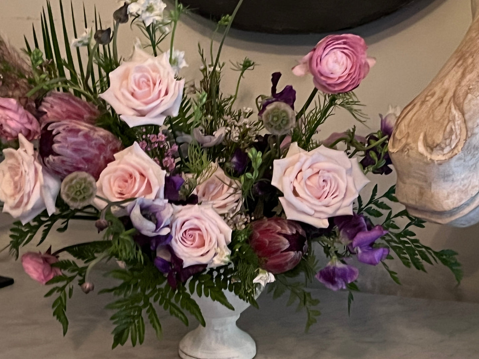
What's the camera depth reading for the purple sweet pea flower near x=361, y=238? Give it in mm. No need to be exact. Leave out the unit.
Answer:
601
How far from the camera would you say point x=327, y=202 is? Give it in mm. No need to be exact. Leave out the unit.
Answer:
593
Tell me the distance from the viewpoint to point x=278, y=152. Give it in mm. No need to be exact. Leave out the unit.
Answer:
642
